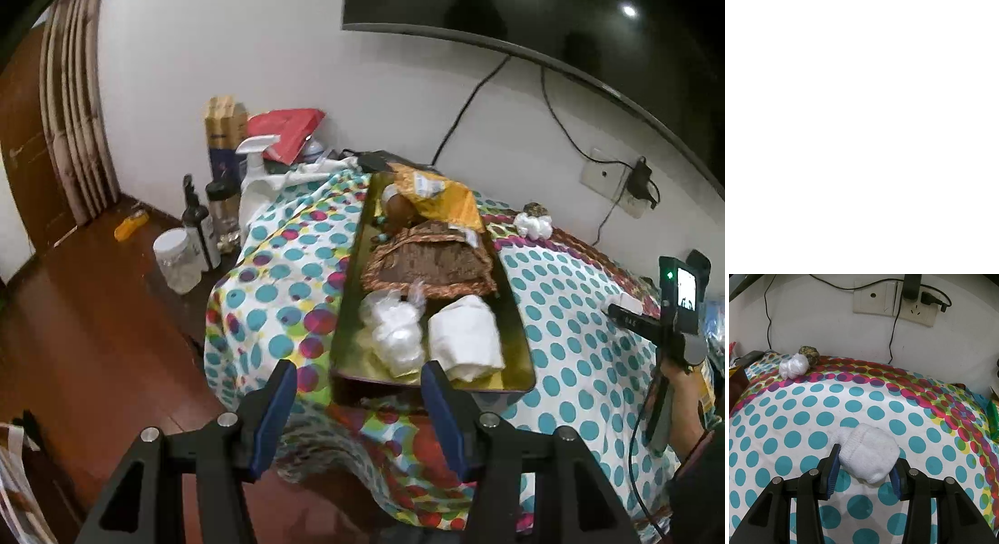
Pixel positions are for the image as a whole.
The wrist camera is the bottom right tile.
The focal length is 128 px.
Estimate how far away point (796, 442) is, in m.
0.14
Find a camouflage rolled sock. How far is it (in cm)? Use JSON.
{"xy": [809, 354], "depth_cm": 22.0}
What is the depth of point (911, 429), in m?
0.16
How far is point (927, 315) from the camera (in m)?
0.17
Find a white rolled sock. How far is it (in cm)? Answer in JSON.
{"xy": [868, 452], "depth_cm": 9.5}
